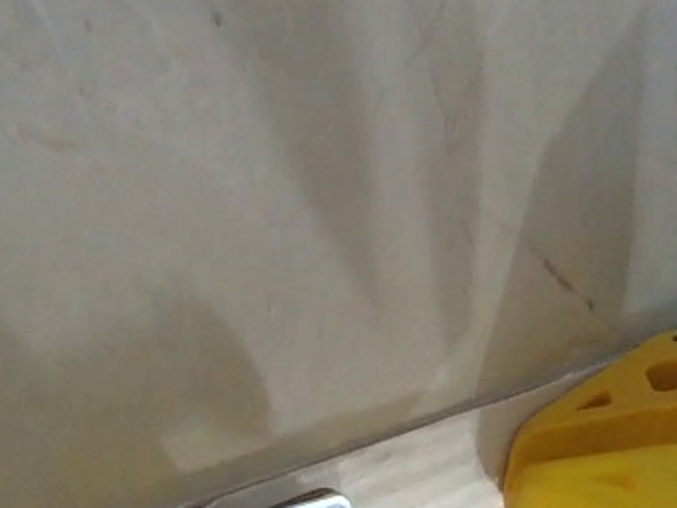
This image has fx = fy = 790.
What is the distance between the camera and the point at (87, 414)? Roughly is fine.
0.08 m.
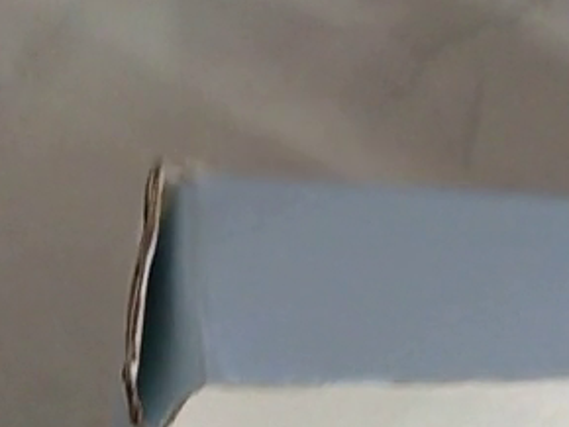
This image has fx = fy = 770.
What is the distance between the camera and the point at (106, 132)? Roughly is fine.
0.28 m.
